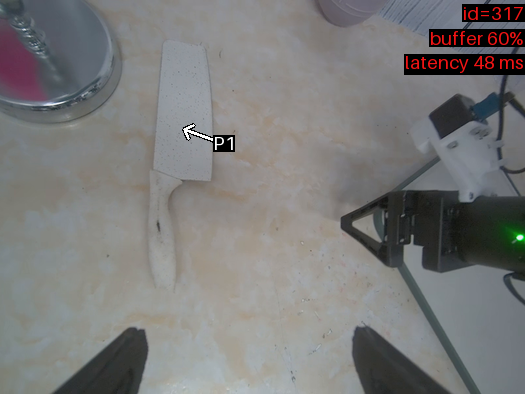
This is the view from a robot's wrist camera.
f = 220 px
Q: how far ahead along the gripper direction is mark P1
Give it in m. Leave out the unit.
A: 0.210
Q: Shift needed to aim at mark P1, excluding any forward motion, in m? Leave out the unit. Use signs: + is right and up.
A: [-0.063, +0.038]
